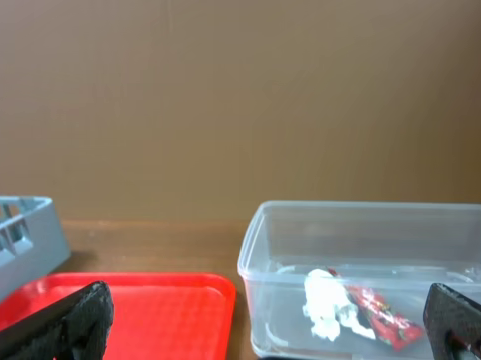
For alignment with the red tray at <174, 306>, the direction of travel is left.
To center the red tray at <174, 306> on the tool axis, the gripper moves 12.1 cm to the left and 24.7 cm down.
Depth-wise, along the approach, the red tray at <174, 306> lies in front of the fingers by 23.5 cm.
